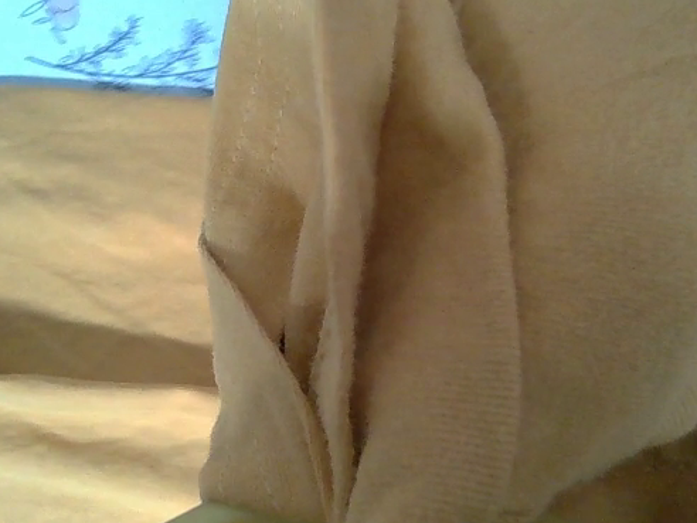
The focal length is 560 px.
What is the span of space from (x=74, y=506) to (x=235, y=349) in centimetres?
16.9

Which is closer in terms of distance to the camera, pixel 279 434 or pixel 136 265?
pixel 279 434

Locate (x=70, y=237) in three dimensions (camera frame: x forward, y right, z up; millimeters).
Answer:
(206, -104, 9)

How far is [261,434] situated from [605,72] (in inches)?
2.84

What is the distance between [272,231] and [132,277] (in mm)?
138

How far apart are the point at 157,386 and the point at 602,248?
176 millimetres

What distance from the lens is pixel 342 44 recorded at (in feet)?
0.247

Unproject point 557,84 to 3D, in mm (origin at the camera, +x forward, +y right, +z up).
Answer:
(82, 31, 26)

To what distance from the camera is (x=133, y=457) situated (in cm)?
20.5

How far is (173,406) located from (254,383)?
5.51 inches

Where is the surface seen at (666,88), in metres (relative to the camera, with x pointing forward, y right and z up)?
(0.081, 0.047, 0.025)

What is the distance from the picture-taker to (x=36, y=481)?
20.5cm

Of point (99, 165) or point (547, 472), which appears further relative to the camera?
point (99, 165)

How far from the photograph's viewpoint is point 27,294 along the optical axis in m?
0.206

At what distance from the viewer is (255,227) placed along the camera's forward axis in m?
0.089

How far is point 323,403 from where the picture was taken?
7.2cm

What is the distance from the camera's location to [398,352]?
0.069 m

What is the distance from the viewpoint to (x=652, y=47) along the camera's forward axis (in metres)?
0.083

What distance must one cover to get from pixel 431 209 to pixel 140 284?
0.524ft

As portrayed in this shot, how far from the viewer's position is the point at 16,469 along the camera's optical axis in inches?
8.05
